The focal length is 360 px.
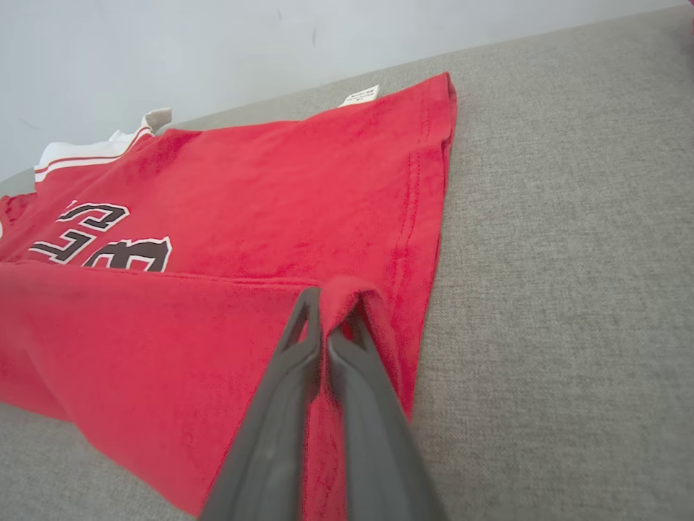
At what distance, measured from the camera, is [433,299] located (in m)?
0.141

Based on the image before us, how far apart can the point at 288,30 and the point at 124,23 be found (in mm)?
229

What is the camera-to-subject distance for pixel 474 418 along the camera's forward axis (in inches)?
4.37

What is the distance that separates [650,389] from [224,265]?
0.590ft

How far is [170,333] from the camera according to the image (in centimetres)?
14.9

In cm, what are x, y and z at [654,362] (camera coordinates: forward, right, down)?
(10.7, 9.6, 3.2)

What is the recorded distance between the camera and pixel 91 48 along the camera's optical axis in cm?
50.6

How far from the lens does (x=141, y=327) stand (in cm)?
15.4

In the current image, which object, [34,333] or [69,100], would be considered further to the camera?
[69,100]

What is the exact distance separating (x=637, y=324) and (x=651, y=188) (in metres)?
0.067

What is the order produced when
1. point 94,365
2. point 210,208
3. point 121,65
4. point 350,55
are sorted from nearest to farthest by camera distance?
1. point 94,365
2. point 210,208
3. point 350,55
4. point 121,65

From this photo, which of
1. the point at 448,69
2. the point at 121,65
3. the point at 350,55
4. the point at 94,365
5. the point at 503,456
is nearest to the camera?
the point at 503,456

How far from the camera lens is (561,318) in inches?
4.84

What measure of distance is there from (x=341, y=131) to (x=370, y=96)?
62 mm

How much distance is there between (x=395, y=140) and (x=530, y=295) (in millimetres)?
126

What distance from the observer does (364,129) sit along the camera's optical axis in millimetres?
234

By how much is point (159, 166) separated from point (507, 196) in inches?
10.22

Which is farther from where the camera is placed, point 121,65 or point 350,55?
point 121,65

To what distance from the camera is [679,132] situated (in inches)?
6.39

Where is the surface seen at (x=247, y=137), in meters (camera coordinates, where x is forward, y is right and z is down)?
(0.272, -0.075, -0.092)

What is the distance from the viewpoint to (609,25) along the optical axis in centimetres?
25.7

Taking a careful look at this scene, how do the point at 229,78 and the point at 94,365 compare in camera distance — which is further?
the point at 229,78

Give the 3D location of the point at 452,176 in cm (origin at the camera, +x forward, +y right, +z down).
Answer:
(18.6, 5.4, -4.3)
